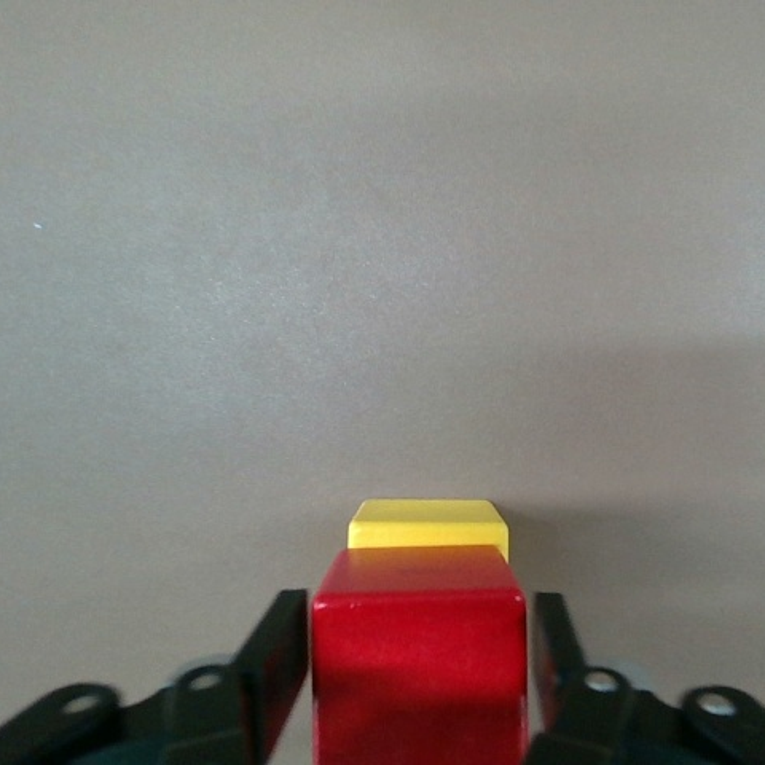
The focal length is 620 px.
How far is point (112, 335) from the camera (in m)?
0.236
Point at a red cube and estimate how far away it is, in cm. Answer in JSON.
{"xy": [418, 638], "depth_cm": 14.0}
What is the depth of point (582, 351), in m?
0.248
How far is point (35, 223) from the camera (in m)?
0.234
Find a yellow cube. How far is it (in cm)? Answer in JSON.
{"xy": [427, 521], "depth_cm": 19.7}
